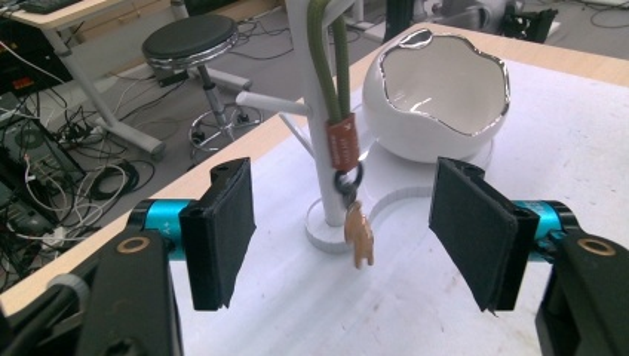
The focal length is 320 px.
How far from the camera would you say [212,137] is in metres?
1.328

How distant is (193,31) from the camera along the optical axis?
103.3 cm

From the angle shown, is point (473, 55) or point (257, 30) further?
point (257, 30)

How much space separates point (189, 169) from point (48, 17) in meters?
0.646

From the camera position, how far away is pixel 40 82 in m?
1.935

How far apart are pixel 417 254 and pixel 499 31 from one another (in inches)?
67.38

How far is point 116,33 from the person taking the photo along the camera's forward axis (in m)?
1.605

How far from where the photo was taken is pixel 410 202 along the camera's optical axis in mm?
312

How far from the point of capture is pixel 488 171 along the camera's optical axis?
1.085 ft

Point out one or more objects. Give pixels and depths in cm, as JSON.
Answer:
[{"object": "stand", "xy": [315, 111], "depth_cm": 19.9}]

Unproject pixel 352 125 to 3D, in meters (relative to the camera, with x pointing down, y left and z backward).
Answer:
(-0.032, -0.023, -0.196)

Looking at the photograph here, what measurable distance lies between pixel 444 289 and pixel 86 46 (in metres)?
1.928

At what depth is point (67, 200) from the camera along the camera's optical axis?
4.158 ft

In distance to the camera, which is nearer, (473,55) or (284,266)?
(284,266)

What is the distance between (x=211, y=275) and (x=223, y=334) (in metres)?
0.200

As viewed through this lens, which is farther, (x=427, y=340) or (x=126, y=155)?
(x=126, y=155)

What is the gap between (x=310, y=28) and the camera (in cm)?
16.5

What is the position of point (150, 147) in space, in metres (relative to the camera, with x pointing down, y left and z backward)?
(-0.132, 0.708, -1.384)
